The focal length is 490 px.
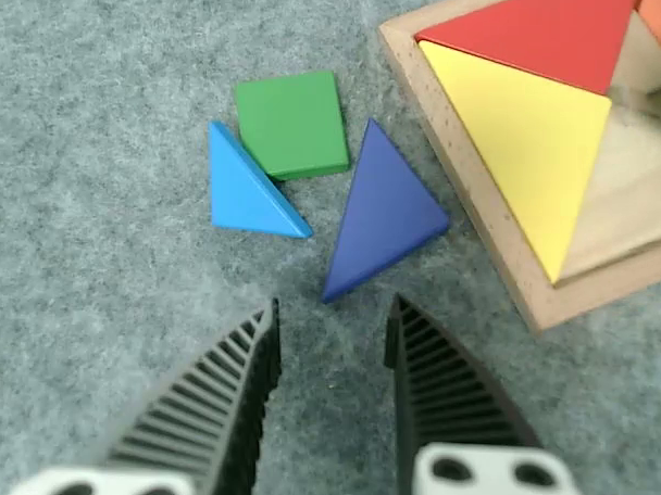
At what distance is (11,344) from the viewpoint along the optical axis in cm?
16.6

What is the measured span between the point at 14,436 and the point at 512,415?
153 mm

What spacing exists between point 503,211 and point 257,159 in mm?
84

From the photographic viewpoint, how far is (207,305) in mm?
162

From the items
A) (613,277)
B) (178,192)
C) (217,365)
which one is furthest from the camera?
(178,192)

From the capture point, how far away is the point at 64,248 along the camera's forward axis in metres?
0.174

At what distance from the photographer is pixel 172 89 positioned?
19.0 cm

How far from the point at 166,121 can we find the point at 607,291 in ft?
0.529

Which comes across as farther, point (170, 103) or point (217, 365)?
point (170, 103)

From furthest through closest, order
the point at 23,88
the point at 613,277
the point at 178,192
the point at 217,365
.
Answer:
the point at 23,88 → the point at 178,192 → the point at 613,277 → the point at 217,365

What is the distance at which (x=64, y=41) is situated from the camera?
20.2cm

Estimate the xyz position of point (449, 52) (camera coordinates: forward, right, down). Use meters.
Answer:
(0.177, 0.043, -0.070)

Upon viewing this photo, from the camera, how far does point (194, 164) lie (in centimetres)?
17.9

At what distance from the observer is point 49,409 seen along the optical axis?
0.517 ft

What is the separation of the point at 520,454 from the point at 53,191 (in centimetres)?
17.6

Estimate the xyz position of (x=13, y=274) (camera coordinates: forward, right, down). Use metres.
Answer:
(0.173, -0.111, 0.009)

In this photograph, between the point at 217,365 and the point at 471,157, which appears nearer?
the point at 217,365

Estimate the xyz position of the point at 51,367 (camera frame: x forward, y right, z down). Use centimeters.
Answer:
(16.2, -9.2, 3.9)

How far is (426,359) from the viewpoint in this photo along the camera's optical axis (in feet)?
0.345

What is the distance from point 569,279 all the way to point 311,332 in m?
0.081

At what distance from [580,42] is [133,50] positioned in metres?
0.168

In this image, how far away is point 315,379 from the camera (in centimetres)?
15.1

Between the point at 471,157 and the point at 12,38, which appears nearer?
the point at 471,157
